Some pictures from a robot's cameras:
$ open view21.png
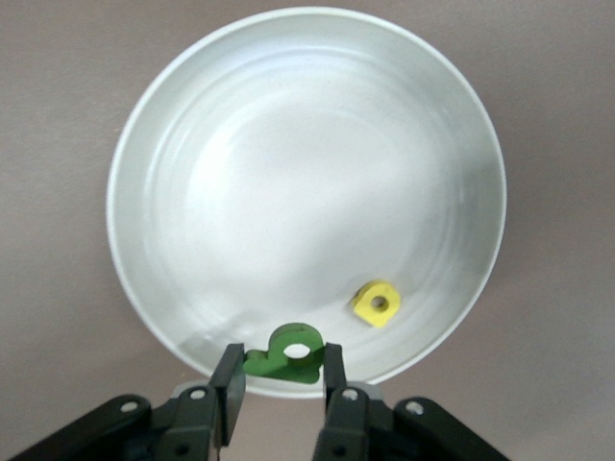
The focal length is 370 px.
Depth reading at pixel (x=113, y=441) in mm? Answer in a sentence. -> It's about 98 millimetres away.
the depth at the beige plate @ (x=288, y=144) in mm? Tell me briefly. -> Maybe 192 millimetres.
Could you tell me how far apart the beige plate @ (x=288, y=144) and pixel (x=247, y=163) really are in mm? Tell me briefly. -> Roughly 24 millimetres in a straight line.
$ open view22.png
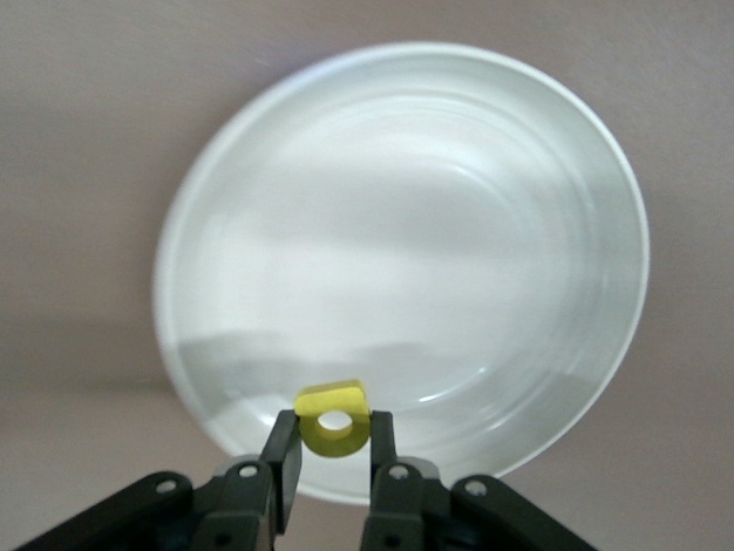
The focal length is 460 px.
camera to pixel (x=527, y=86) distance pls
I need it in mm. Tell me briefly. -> About 160 millimetres.
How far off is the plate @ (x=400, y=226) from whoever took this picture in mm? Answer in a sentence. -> The plate @ (x=400, y=226) sits about 190 millimetres away.
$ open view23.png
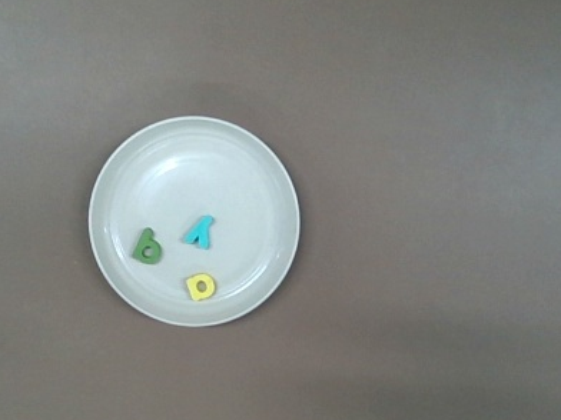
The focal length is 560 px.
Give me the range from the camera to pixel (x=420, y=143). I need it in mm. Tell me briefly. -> About 551 millimetres from the camera.
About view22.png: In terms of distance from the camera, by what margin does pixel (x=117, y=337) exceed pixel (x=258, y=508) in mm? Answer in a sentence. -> That's about 94 millimetres.
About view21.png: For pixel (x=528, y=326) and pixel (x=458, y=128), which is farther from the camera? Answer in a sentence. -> Pixel (x=528, y=326) is farther.
